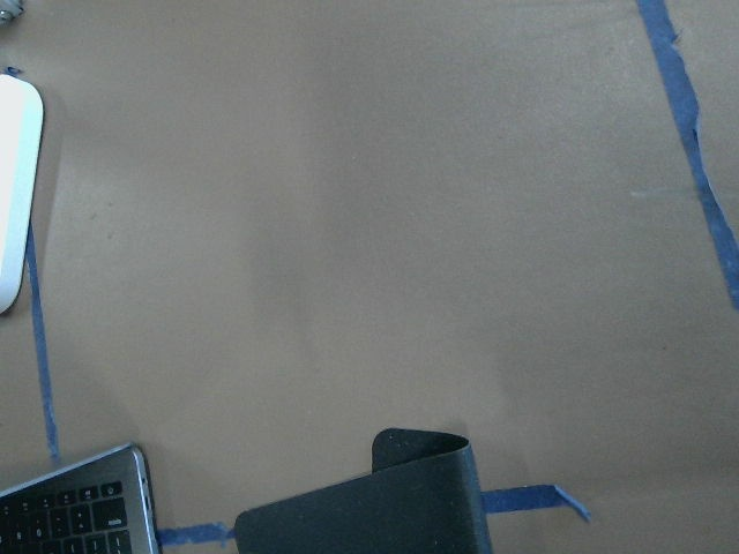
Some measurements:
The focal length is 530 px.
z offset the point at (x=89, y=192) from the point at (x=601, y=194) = 4.8 inches
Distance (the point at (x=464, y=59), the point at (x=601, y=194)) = 3.7 inches
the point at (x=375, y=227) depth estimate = 10.9 inches
